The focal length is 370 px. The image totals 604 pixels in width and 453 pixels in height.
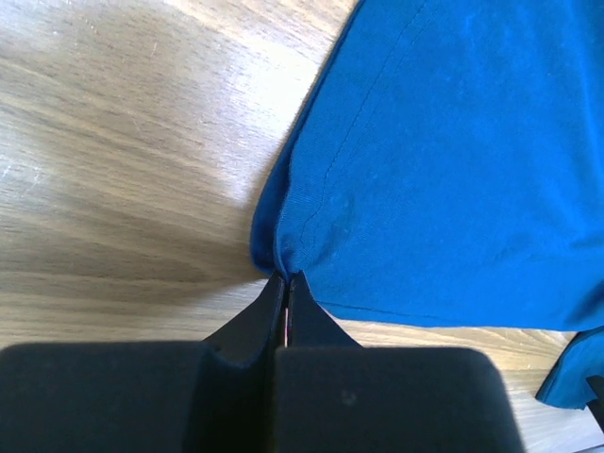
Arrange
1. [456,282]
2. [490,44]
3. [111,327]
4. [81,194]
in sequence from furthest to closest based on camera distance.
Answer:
[456,282], [490,44], [111,327], [81,194]

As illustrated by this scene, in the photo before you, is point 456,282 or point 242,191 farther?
point 456,282

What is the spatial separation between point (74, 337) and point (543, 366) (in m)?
0.38

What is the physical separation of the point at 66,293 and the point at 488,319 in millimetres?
245

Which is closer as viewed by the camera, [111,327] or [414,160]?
[111,327]

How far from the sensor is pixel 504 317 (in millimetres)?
259

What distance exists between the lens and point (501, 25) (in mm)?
154

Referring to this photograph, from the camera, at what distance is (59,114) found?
100 millimetres

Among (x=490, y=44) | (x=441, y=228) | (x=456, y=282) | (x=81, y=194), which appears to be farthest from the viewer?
(x=456, y=282)

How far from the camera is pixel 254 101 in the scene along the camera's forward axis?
0.12 m

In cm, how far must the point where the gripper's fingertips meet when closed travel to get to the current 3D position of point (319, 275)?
1.8

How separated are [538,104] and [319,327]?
174 mm

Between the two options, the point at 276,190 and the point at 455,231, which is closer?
the point at 276,190

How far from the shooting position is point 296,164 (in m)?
0.14

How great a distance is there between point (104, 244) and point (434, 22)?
0.14m

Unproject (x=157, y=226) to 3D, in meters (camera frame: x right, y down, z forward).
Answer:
(-0.050, -0.002, 0.124)

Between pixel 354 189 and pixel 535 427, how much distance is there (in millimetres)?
420

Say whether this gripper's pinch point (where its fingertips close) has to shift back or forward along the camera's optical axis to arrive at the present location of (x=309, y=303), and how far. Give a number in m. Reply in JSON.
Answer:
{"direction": "back", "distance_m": 0.045}

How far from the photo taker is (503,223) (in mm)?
211

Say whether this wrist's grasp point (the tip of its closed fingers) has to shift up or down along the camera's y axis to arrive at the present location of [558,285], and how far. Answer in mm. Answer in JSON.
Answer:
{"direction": "down", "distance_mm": 22}

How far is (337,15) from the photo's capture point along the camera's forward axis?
0.407 ft

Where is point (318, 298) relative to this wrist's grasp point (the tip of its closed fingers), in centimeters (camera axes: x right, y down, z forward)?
(1.3, 1.2, 1.8)

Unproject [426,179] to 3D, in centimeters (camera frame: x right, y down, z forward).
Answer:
(5.6, -2.4, 17.1)

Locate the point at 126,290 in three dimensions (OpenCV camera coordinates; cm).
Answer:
(-6.2, 2.1, 12.8)

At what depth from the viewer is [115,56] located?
0.329ft

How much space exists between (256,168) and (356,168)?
1.67 inches

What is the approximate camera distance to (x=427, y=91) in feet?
0.49
